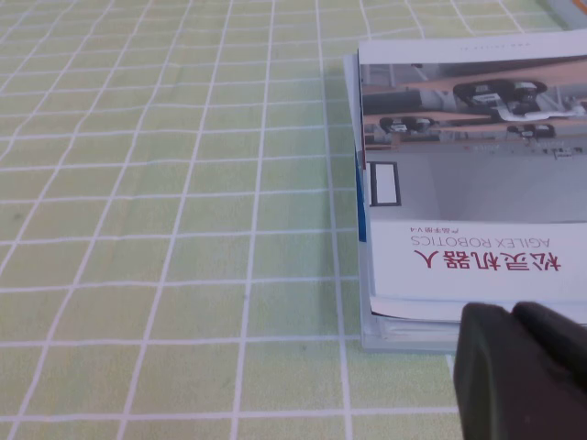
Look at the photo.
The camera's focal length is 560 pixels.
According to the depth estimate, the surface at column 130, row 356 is 11.1 in from the camera.
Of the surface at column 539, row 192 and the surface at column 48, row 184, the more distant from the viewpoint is the surface at column 48, row 184.
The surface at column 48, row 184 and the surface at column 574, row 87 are 14.7 in apart.
